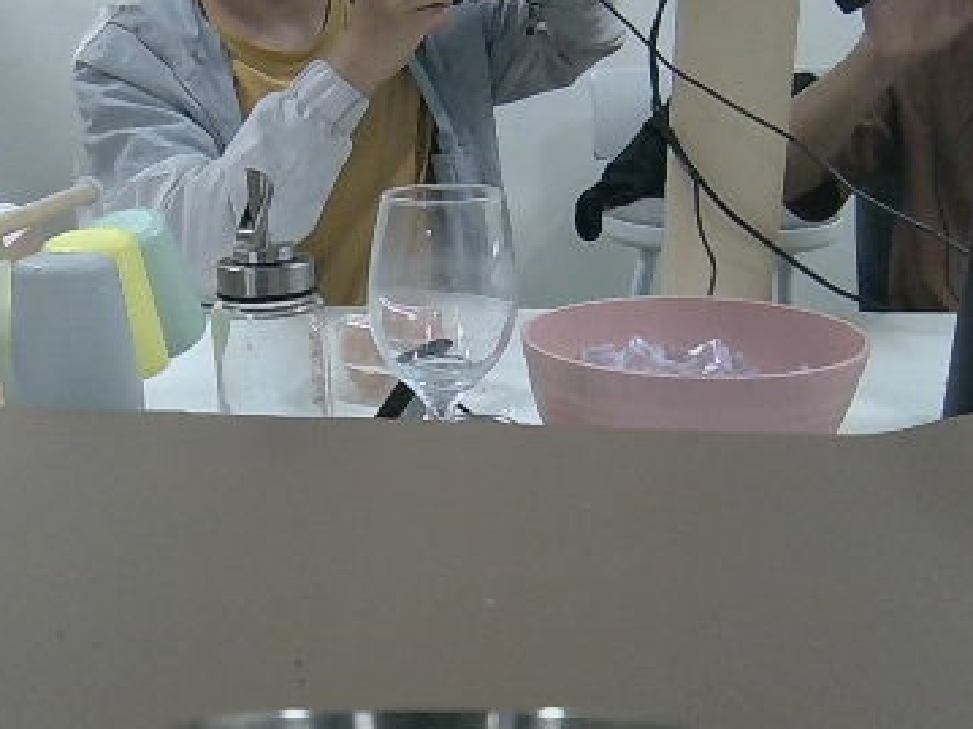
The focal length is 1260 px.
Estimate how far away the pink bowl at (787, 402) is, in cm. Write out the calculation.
True size ≈ 17.6 cm
Edge pixels: (526, 357), (859, 369)
Size in pixels = sqrt((859 - 526)^2 + (369 - 357)^2) = 333 px
Distance from the camera = focal length * true size / size in pixels = 1260 * 17.6 / 333 = 66.6 cm
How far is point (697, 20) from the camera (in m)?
1.03
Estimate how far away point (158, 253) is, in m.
0.78
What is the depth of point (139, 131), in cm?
131.4
